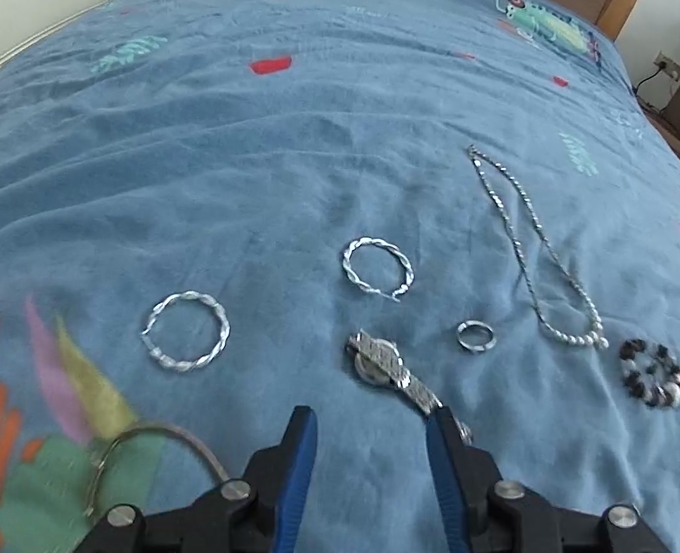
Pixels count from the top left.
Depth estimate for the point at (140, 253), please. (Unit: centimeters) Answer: 18.4cm
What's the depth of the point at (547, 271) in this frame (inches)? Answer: 9.0in
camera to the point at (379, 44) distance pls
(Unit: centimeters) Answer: 43.1cm
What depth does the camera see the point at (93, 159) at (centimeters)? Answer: 21.4cm
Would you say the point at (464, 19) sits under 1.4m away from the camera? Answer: Yes
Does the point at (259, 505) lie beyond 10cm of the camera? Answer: No
